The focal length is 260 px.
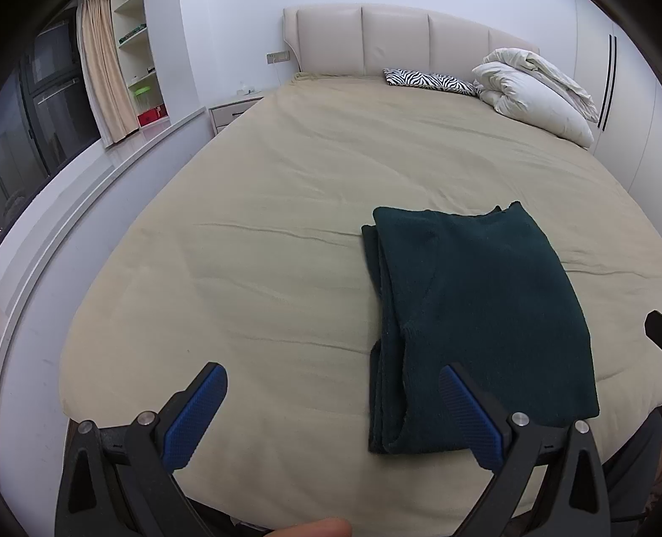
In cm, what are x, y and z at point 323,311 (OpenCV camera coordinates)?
(-0.7, 3.7, 22.3)

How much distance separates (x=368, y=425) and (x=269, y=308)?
130mm

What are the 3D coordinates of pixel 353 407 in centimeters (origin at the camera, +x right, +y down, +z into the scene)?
(1.6, 9.9, 16.6)

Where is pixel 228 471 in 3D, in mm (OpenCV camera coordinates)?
(-74, 142, 130)

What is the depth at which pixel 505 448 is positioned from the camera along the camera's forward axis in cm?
4.8

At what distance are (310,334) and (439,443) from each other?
0.430 feet

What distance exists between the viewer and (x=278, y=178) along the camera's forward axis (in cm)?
39.0

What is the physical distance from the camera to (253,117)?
69.6cm

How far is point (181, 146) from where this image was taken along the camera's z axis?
4.748 feet

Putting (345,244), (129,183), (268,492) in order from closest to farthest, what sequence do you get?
(268,492) → (345,244) → (129,183)

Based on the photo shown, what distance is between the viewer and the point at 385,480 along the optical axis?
127 mm

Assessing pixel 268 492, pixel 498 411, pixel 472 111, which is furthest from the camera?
pixel 472 111

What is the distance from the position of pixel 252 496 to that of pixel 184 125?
203.2cm

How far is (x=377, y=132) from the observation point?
53.8 centimetres

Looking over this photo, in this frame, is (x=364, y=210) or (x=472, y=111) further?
(x=472, y=111)

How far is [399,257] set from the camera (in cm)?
23.0

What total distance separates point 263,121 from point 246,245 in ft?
1.803

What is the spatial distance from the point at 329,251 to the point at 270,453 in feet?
0.656

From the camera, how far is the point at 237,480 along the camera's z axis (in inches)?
4.98

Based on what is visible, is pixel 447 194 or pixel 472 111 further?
pixel 472 111

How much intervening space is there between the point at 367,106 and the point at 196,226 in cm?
70.9

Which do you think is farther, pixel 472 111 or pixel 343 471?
pixel 472 111

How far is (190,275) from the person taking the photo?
0.841ft
